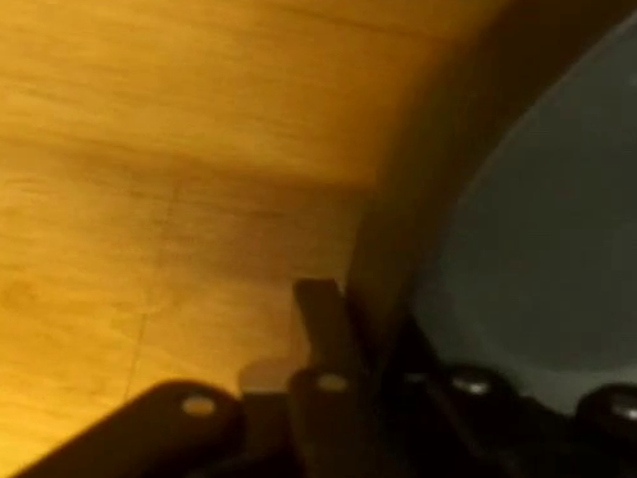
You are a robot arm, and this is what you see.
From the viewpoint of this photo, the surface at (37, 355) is 23.2 centimeters away.
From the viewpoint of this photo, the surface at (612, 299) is 22.1 centimeters away.
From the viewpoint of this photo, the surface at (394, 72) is 20.1 centimeters away.
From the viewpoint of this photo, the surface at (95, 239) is 21.5 centimeters away.
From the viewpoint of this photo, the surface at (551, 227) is 20.8 centimeters away.
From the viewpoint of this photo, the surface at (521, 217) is 20.5 centimeters away.
